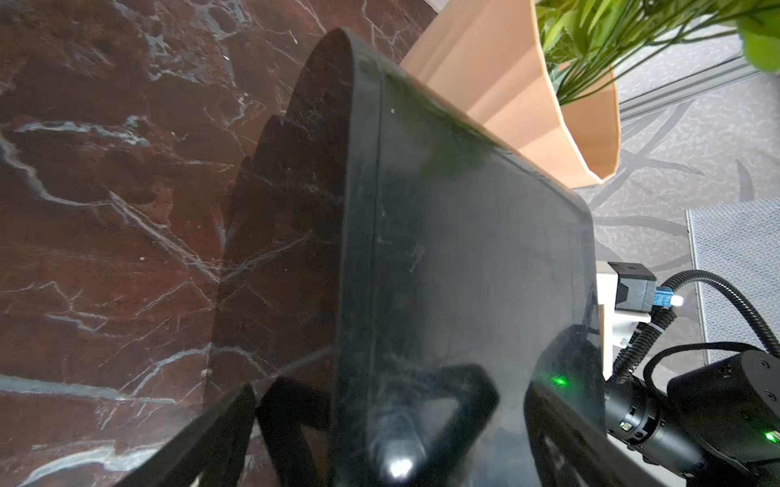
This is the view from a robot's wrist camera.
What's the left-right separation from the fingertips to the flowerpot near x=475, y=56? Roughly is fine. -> About 6 centimeters to the right, I think.
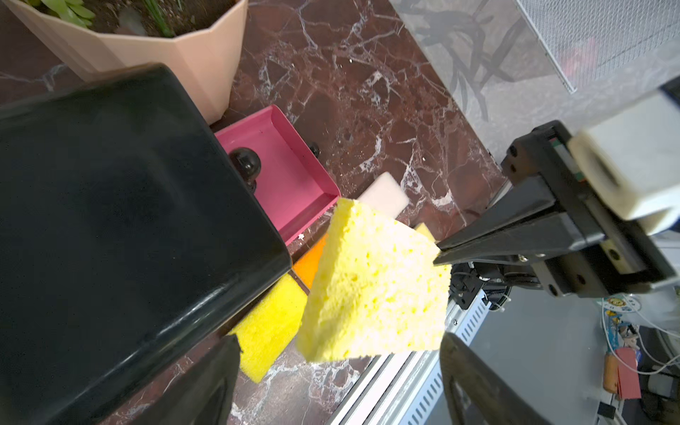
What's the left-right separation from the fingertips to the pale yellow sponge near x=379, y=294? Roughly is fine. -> About 2 centimeters to the right, I think.
